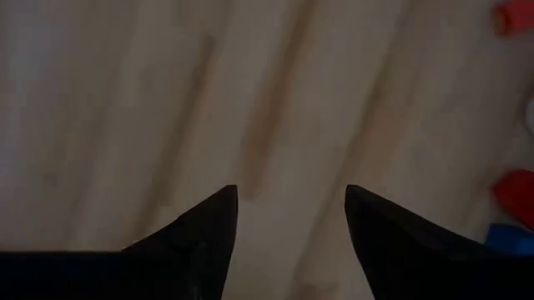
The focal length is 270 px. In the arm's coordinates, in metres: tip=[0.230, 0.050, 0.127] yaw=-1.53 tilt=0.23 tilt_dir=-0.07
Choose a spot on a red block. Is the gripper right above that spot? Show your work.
Red block: pixel (514, 187)
Going straight down, the gripper lands at: (277, 156)
Offset right in the image ≈ 0.217 m
Offset up in the image ≈ -0.031 m
Image right, in the arm's axes = (cos(yaw), sin(yaw)) = (cos(-1.53), sin(-1.53)) = (0.041, -0.999)
Image up, in the arm's axes = (-sin(yaw), cos(yaw)) = (0.999, 0.041)
Move = offset right · image right + offset up · image up = 0.217 · (0.041, -0.999) + (-0.031) · (0.999, 0.041) = (-0.022, -0.218) m
New position = tip + move = (0.230, 0.050) + (-0.022, -0.218) = (0.208, -0.168) m
Distance to move = √((-0.022)² + (-0.218)²) = 0.219 m
Lined up (within 0.02 m)? 0.219 ≥ 0.02, so no
